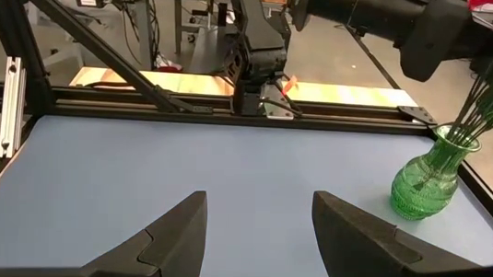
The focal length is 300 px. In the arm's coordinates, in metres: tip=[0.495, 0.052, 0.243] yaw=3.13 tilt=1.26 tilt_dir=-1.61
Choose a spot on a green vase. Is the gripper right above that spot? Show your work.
Green vase: pixel (426, 180)
Going straight down, the gripper lands: below the image
Offset right in the image: about 0.247 m
Offset up in the image: about 0.208 m
Image right, in the arm's axes = (cos(yaw), sin(yaw)) = (cos(3.13), sin(3.13)) = (-1.000, 0.012)
Image up, in the arm's axes = (-sin(yaw), cos(yaw)) = (-0.012, -1.000)
Move = offset right * image right + offset up * image up = 0.247 * (-1.000, 0.012) + 0.208 * (-0.012, -1.000) = (-0.249, -0.205) m
Goal = tip + move = (0.495, 0.052) + (-0.249, -0.205) = (0.246, -0.153) m
Distance to move = sqrt((-0.249)^2 + (-0.205)^2) = 0.323 m
Lined up (within 0.02 m)? 0.323 >= 0.02, so no
